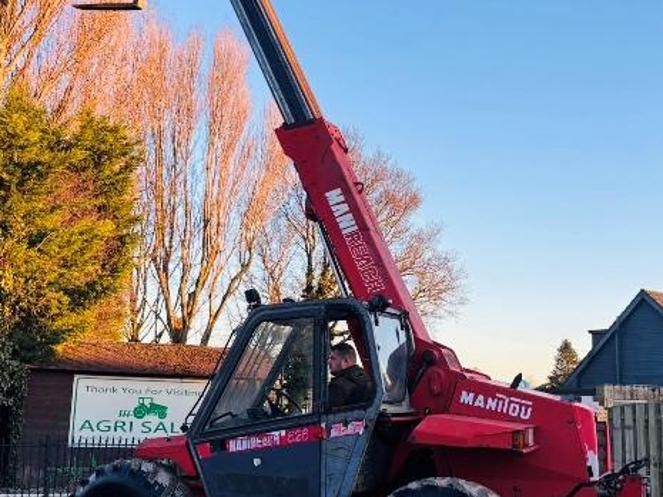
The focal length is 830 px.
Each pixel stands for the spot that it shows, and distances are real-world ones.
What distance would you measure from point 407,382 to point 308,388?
709 mm

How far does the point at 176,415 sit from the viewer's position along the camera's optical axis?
57.9ft

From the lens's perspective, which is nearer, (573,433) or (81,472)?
(573,433)

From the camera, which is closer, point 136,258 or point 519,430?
point 519,430

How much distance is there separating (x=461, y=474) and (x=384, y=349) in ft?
3.20

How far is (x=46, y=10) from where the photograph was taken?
1926 centimetres

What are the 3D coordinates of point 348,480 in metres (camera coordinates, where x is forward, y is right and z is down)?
(5.23, 0.11, 1.48)

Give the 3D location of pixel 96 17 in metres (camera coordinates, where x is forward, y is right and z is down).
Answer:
(20.31, -5.74, -5.62)

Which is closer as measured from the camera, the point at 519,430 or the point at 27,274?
the point at 519,430

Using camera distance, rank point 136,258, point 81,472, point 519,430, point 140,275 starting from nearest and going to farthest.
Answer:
point 519,430
point 81,472
point 136,258
point 140,275

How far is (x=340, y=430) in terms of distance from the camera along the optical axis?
533cm

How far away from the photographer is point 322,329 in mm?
5625

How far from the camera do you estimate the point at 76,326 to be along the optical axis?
16786mm

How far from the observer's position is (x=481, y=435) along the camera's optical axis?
5.03 metres

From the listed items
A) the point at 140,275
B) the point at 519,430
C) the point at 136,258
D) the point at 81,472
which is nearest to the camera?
the point at 519,430

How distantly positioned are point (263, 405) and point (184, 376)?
40.9 feet

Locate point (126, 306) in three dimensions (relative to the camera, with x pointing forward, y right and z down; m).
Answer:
(23.06, -5.75, 1.64)

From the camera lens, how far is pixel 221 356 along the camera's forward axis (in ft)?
19.8

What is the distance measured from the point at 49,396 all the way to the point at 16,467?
6.54 feet

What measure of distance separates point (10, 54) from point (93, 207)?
407cm

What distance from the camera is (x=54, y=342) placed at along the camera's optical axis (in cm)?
1640

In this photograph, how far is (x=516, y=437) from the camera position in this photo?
5.00m

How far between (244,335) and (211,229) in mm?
25517
